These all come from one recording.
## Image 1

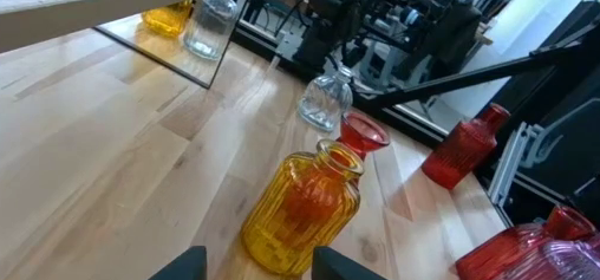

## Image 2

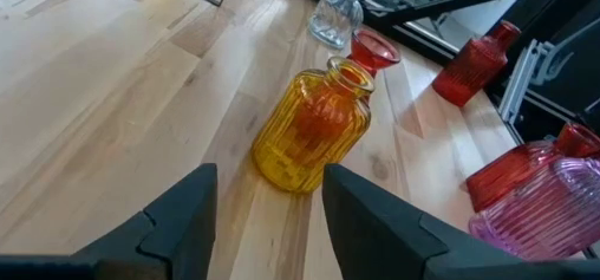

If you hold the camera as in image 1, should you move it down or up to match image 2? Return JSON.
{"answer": "down"}
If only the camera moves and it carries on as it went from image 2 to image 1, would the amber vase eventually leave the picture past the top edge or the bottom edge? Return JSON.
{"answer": "the bottom edge"}
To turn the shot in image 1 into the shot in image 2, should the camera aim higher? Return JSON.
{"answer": "no"}
